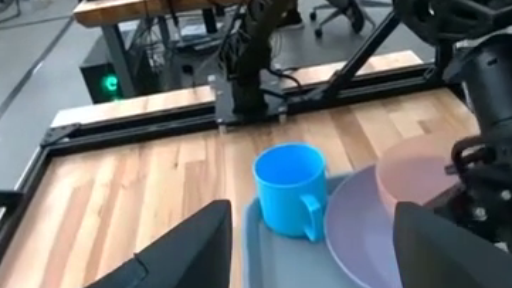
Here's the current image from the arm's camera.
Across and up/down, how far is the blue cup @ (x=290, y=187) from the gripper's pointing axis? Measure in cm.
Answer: 0.2 centimeters right; 16.5 centimeters down
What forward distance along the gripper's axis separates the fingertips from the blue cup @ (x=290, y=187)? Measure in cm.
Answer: 37.3 centimeters
